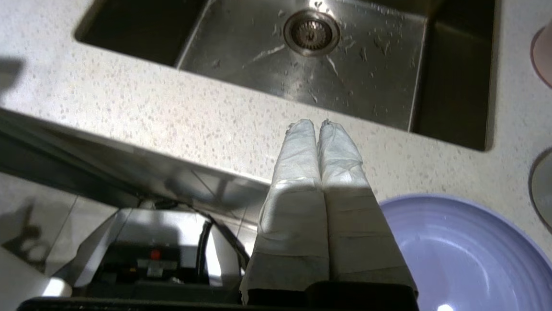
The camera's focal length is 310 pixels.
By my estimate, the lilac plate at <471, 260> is 276 mm from the camera.
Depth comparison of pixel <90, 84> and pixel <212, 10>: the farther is pixel <212, 10>.
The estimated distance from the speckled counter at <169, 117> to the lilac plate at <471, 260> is 331 mm.
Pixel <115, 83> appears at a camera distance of 350 mm.
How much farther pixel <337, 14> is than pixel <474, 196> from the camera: 361 mm.
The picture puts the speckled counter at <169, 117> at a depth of 340 mm.
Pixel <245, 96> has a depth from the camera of 351 mm.
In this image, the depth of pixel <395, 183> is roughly 318 mm.
